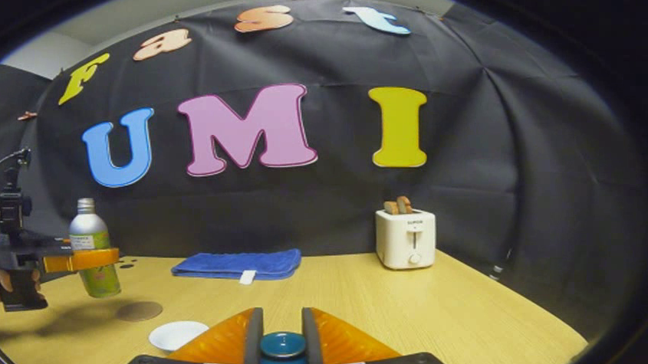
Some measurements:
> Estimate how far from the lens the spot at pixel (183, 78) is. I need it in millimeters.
about 647 mm
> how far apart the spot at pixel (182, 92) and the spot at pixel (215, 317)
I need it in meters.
about 0.737 m
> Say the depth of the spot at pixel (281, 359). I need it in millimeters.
about 80 mm
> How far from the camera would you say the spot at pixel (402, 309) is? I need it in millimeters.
about 348 mm
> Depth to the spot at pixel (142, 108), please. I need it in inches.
about 25.4 in
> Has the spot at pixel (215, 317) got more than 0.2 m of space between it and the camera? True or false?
true
